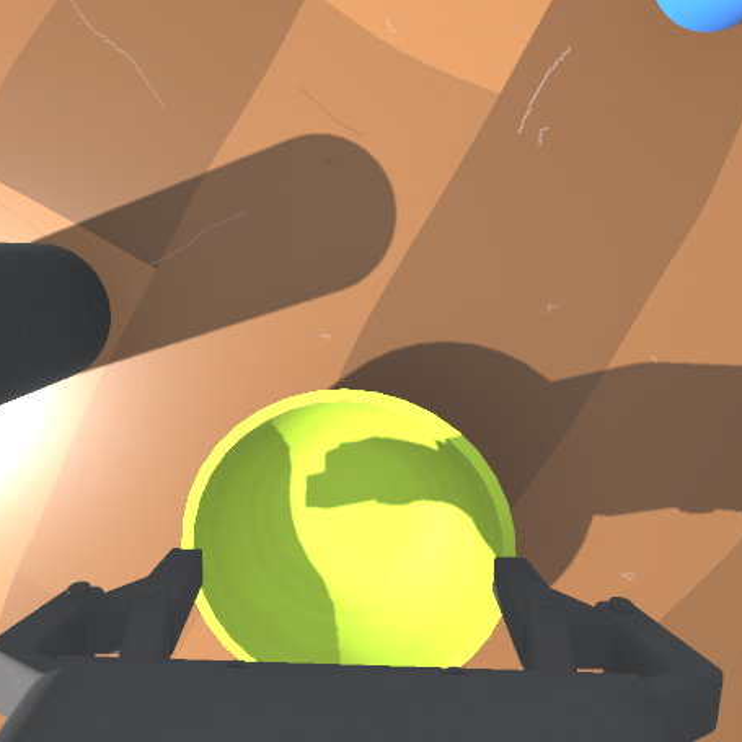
Prompt: Is the spot at pixel [17, 237] positioned to the left or right of the gripper in this frame?
Response: left

Prompt: How far should I advance the hand so its fingertips are level with the bowl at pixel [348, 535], in centimetres? Round it.
Response: 3 cm

Prompt: Quick sanity check: is the spot at pixel [317, 361] closer than 10 cm to the end effector tips?
Response: yes

Prompt: How much reach is still needed along the approach axis to get level with the spot at pixel [17, 237], in centimetres? Round it.
Response: 4 cm

Prompt: In the wrist image, what vertical offset does the spot at pixel [17, 237] have from the end effector's pointing axis, in centimetres? Round it.
Response: up: 8 cm

